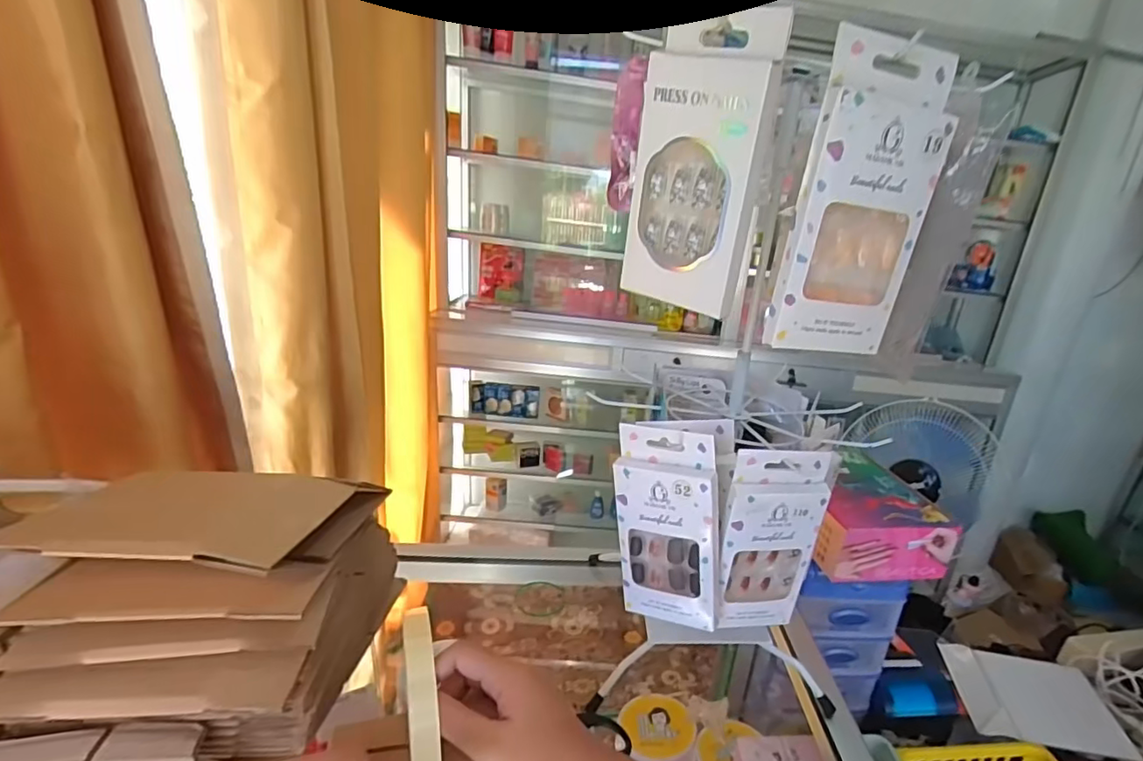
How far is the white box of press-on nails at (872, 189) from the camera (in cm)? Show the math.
Endpoints: (907, 38), (826, 352)
Real span ≈ 16.1 cm
Span in the image = √((907 − 826)² + (352 − 38)²) = 324 px
Focal length ≈ 570 px
Distance from the camera = focal length × real span / span in the image = 570 × 16.1 / 324 = 28.3 cm
